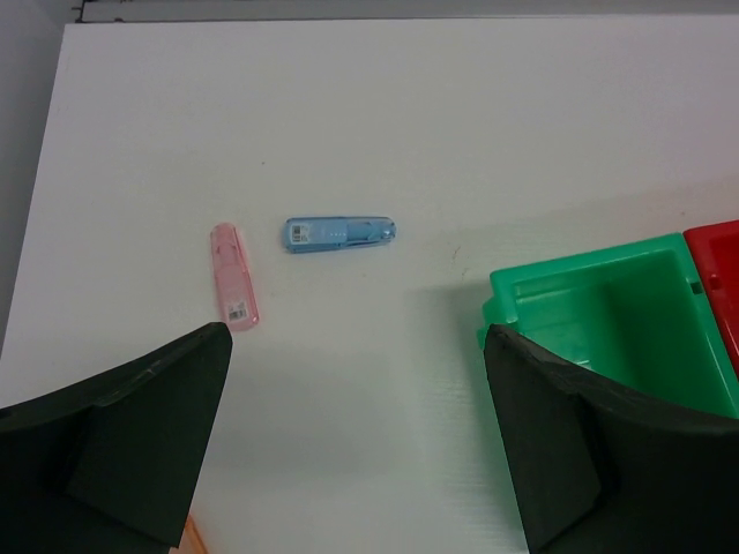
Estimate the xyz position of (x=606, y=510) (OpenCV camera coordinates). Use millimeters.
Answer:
(39, 38, 73)

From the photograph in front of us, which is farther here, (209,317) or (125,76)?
(125,76)

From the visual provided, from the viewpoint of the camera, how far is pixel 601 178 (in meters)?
0.354

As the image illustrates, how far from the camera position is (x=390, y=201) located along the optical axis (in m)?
0.356

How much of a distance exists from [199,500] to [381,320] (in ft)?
0.588

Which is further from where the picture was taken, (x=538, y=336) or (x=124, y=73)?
(x=124, y=73)

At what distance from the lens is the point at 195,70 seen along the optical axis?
39.0 centimetres

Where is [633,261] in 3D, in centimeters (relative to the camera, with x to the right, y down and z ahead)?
(15.9, -1.3, 27.3)

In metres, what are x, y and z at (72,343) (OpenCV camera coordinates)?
(-0.228, 0.046, 0.339)

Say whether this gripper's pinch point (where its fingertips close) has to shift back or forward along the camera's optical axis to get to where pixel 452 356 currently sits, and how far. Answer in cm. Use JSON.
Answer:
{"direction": "forward", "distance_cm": 17.8}

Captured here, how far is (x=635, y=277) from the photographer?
12.06 inches

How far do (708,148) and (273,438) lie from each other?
405 millimetres

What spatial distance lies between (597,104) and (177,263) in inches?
14.31

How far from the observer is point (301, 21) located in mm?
398

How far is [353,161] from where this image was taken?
365mm

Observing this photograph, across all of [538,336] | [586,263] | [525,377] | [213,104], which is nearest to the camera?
[525,377]

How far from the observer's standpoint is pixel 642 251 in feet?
0.871

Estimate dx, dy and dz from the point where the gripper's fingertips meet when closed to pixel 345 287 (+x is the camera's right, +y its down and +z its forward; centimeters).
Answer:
(-1.4, -1.3, 19.2)

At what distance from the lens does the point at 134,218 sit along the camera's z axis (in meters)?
0.361

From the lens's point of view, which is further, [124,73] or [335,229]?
[124,73]

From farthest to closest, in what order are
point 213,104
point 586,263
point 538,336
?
point 213,104
point 538,336
point 586,263

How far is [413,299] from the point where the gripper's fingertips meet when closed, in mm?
192

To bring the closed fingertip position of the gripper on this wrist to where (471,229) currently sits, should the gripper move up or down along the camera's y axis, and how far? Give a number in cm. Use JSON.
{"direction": "up", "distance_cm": 5.8}

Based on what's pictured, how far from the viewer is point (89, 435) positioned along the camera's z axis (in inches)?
3.02

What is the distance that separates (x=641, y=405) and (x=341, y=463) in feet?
0.873

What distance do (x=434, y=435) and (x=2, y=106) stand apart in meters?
0.512
